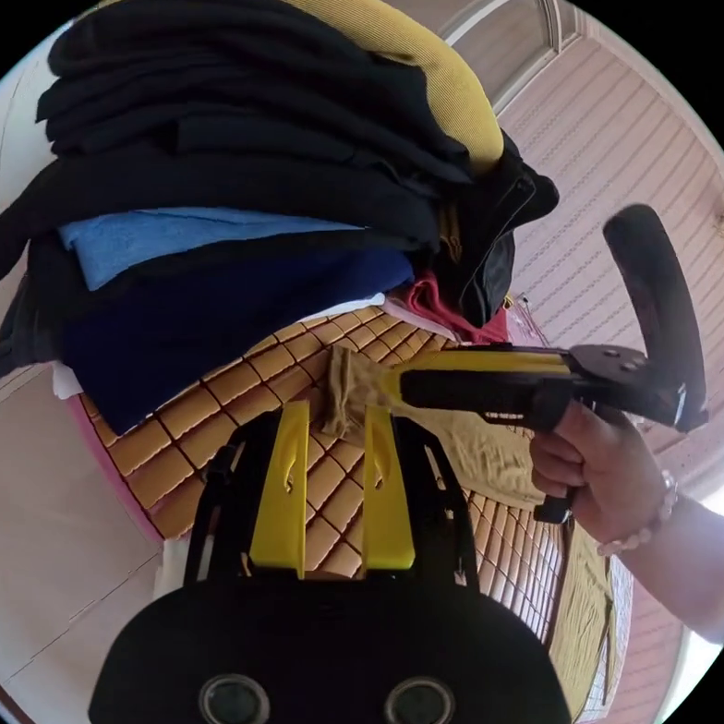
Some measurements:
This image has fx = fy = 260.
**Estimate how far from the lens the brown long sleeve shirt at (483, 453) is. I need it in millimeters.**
308 mm, roughly.

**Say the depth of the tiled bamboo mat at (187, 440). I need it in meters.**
It's roughly 0.142 m from the lens.

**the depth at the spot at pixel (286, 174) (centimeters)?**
I'd say 11.1 cm.

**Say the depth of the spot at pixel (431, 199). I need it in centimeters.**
Roughly 21.7 cm from the viewpoint.

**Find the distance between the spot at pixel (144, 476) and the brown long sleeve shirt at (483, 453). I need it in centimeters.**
I'd say 35.8 cm.

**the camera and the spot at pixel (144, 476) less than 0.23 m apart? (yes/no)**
yes

